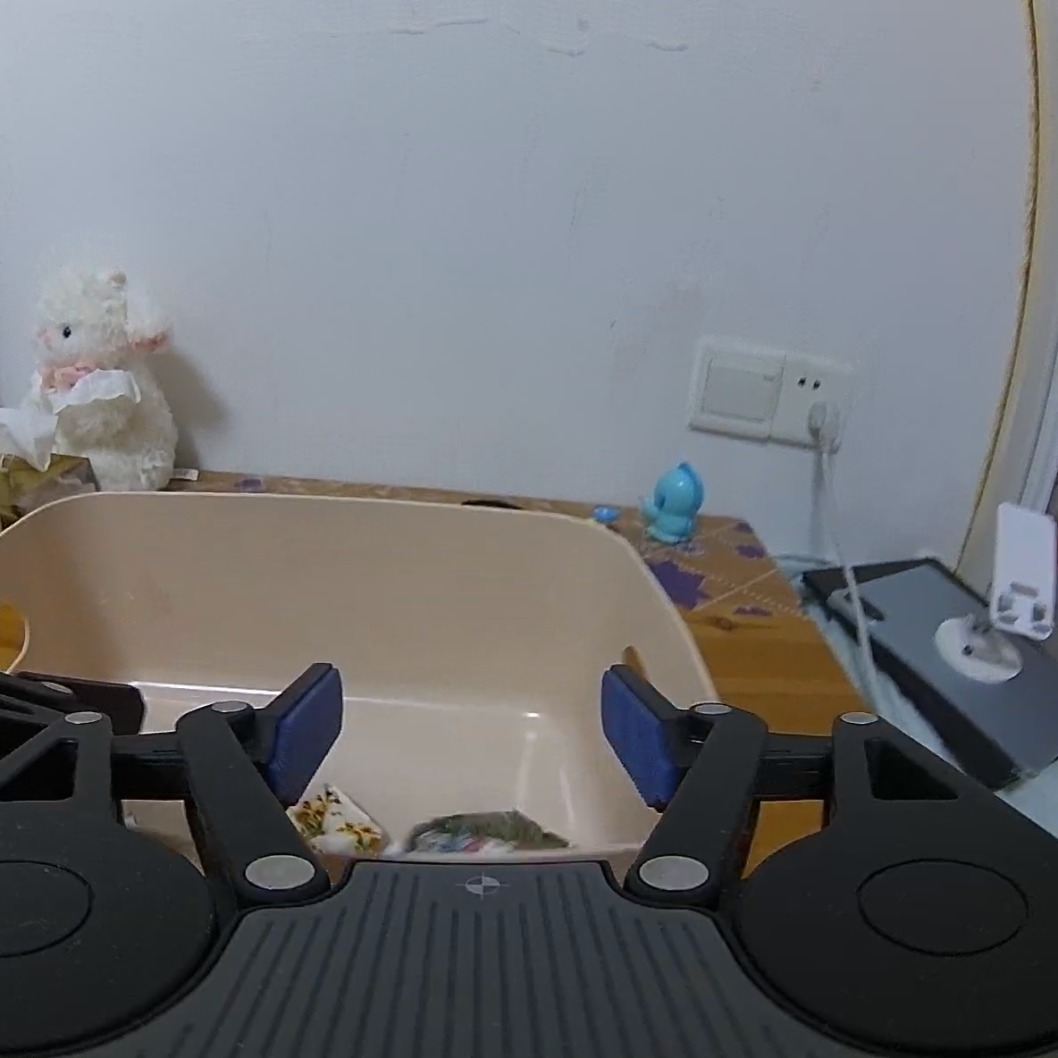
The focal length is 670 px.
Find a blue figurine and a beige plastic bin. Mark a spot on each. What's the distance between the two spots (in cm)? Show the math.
Blue figurine: pixel (675, 503), depth ≈ 56.8 cm
Beige plastic bin: pixel (473, 632), depth ≈ 33.7 cm
Gap across the image ≈ 18.7 cm
Depth gap = 56.8 - 33.7 = 23.1 cm
Distance = √(gap across the image² + depth gap²) = √(18.7² + 23.1²) = 29.7 cm
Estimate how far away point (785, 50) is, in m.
0.464
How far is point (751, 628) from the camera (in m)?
0.459
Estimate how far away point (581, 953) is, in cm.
4.7
